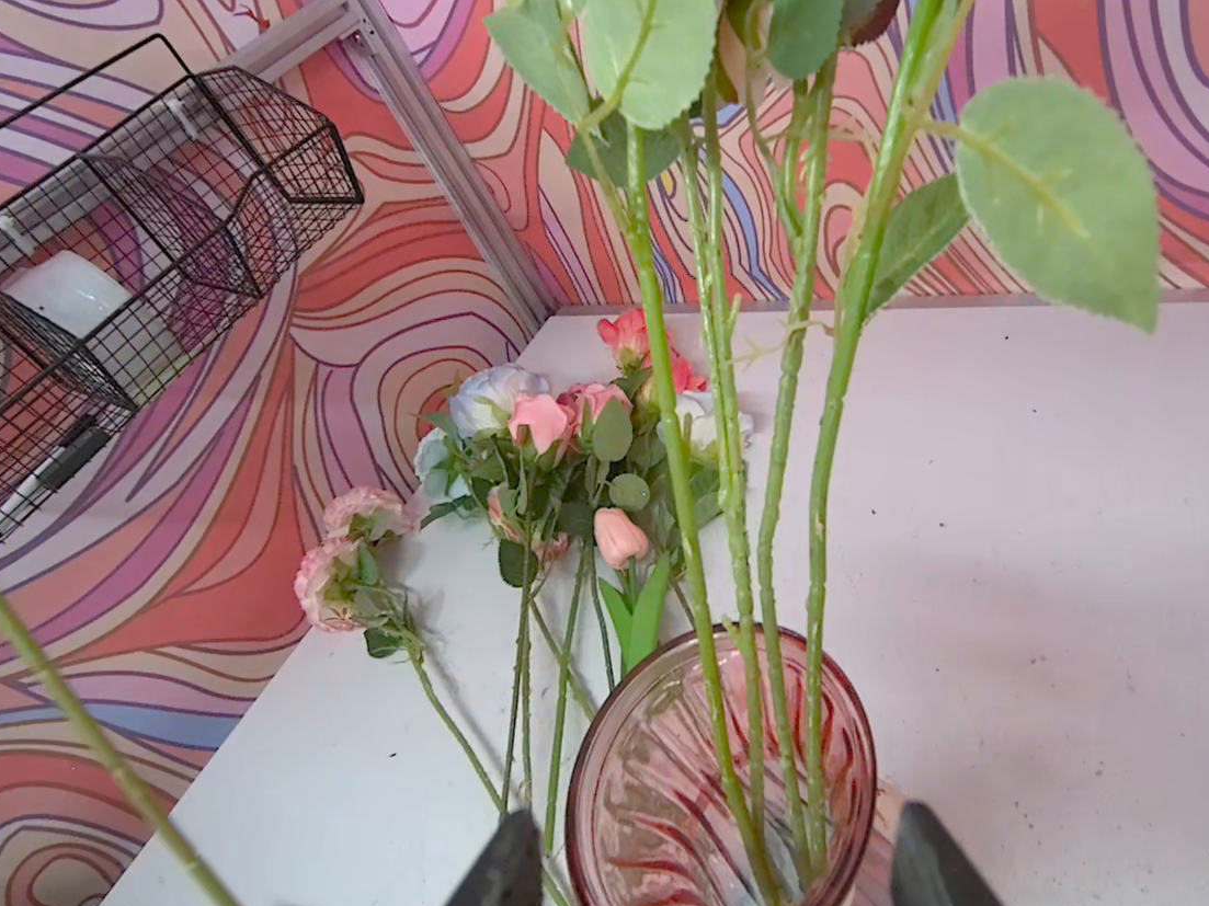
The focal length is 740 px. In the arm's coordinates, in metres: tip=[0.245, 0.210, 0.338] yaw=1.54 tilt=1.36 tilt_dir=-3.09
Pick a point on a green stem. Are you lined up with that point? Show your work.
Green stem: pixel (933, 29)
Where the gripper would land if it went straight down: below the image
Offset right in the image ≈ 0.067 m
Offset up in the image ≈ 0.118 m
Image right, in the arm's axes = (cos(yaw), sin(yaw)) = (cos(1.54), sin(1.54)) = (0.031, 1.000)
Image up, in the arm's axes = (-sin(yaw), cos(yaw)) = (-1.000, 0.031)
Move = offset right * image right + offset up * image up = 0.067 * (0.031, 1.000) + 0.118 * (-1.000, 0.031) = (-0.116, 0.071) m
Target = tip + move = (0.245, 0.210) + (-0.116, 0.071) = (0.129, 0.281) m
Distance to move = sqrt((-0.116)^2 + 0.071^2) = 0.136 m
Lined up (within 0.02 m)? 0.136 >= 0.02, so no
